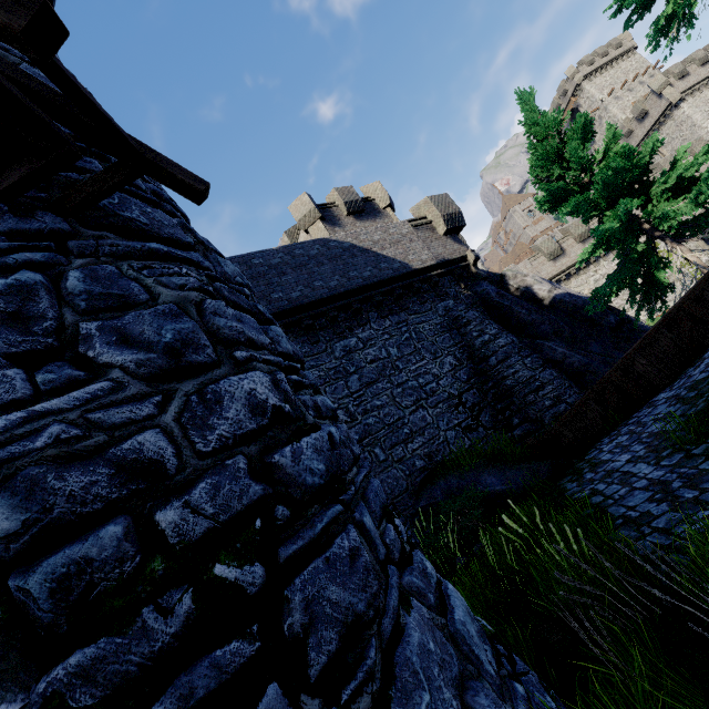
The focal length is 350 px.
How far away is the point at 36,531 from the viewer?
4.67 ft

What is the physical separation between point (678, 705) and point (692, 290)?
464 inches

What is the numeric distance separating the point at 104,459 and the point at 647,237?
1609 centimetres

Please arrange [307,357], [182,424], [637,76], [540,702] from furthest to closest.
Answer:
[637,76]
[307,357]
[540,702]
[182,424]

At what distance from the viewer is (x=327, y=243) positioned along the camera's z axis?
13453 millimetres

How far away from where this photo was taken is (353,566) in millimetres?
2109

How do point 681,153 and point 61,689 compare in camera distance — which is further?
point 681,153

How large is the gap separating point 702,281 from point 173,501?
14192mm

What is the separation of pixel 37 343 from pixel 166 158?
5.47 ft

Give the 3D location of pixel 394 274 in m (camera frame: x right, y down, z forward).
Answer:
(1.57, -3.11, 13.74)

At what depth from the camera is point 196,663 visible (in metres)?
1.50

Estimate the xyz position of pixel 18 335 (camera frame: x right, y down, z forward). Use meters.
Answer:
(-1.90, -0.11, 2.00)

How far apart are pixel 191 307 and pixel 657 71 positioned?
83270mm

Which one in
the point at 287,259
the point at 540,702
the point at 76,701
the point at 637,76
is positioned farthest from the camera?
the point at 637,76

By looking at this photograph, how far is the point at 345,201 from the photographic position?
2062 cm

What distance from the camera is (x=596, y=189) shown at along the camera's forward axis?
465 inches

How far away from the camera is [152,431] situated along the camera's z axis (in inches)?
72.1

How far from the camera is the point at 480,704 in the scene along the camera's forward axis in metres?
2.27

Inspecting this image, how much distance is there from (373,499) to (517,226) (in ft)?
286

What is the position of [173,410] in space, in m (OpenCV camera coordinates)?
(-1.01, 0.31, 1.98)

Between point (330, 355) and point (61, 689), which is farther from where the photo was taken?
point (330, 355)

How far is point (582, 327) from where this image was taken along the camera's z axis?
1437 centimetres

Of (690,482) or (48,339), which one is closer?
(48,339)
